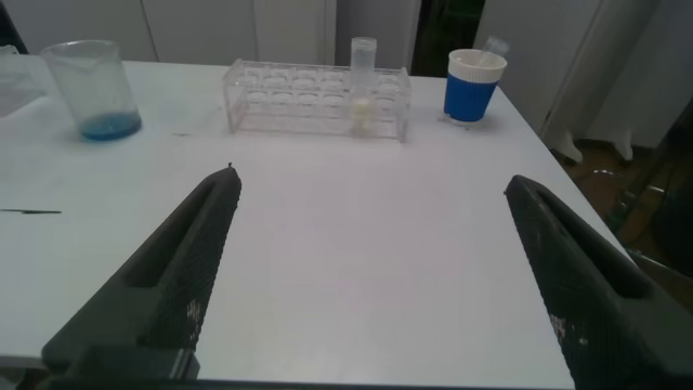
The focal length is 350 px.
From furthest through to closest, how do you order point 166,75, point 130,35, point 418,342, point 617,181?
point 617,181 → point 130,35 → point 166,75 → point 418,342

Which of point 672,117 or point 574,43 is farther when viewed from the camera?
point 672,117

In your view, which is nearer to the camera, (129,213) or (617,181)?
(129,213)

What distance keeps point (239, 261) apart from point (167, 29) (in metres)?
1.321

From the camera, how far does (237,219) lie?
0.347 m

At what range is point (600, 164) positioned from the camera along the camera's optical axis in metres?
1.680

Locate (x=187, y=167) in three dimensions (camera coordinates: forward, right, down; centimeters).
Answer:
(40.8, -18.2, -3.6)

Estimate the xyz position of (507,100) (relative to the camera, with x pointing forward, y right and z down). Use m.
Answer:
(0.595, 0.278, -0.168)

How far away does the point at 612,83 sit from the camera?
1651mm

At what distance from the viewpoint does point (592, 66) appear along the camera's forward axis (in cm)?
146.6

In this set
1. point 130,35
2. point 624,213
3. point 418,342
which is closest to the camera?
point 418,342

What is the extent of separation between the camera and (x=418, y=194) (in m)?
0.388

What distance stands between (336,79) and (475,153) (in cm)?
21.7

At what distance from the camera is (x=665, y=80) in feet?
5.178

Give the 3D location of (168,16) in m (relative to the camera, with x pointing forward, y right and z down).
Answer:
(1.260, -0.634, -0.658)

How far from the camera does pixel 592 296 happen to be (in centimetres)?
7.8

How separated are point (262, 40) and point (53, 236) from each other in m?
1.151

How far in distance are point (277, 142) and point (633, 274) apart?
41.9 centimetres

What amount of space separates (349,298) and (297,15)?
109.7 cm

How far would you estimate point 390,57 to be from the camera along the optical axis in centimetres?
121.0

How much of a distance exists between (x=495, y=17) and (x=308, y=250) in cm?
142.7

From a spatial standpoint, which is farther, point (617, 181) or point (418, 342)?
point (617, 181)

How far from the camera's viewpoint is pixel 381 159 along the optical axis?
0.437 meters
